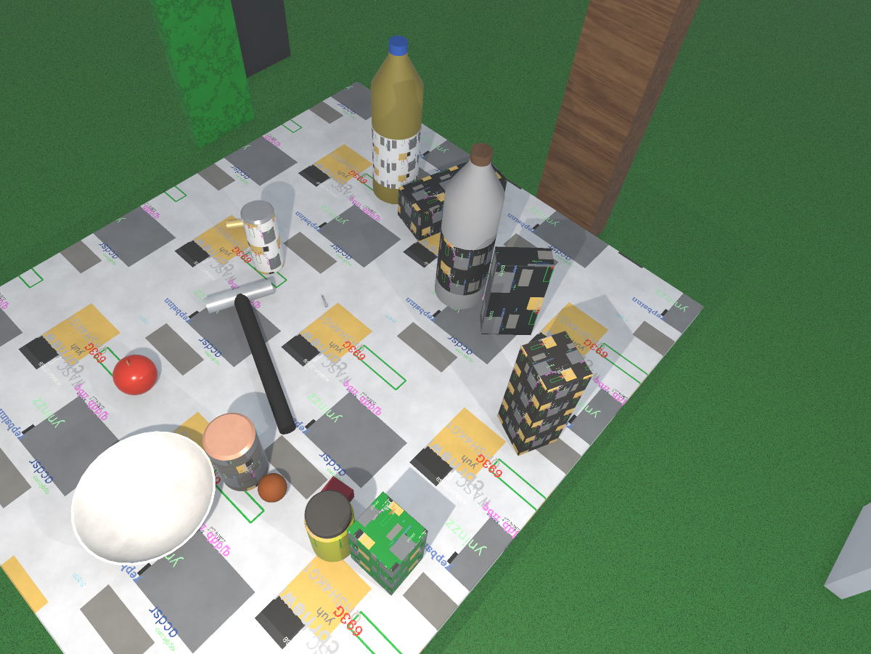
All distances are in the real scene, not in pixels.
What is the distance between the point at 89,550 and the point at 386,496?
38.2 cm

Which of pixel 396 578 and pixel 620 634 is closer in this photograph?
pixel 396 578

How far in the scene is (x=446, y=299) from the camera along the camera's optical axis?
108.1 centimetres

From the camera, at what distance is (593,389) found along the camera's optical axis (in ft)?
3.35

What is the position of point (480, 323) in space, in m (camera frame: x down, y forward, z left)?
(-0.006, 1.073, -0.077)

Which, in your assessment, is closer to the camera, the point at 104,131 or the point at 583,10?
the point at 104,131

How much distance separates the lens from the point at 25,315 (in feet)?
3.37

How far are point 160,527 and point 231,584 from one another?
0.417ft

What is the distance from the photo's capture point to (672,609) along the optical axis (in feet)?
5.65

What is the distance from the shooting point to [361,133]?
1330 millimetres

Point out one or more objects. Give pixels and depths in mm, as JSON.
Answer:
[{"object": "bottle", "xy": [469, 230], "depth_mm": 930}]

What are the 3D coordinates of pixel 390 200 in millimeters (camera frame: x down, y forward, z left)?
(-244, 1215, 87)

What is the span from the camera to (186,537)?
0.82 metres

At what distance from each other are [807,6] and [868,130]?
42.21 inches

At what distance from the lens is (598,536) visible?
1819mm

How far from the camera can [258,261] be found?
107.7cm

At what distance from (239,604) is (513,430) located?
43.6 cm
